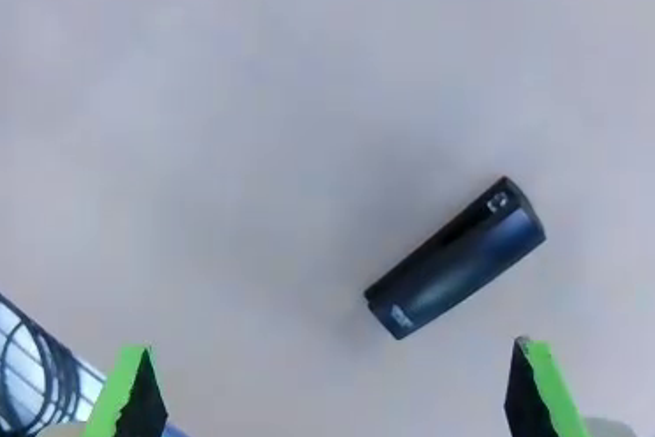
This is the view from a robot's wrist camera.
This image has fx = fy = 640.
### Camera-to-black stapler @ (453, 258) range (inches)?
14.0 inches or so.

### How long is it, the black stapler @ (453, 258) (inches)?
It's about 4.4 inches long.

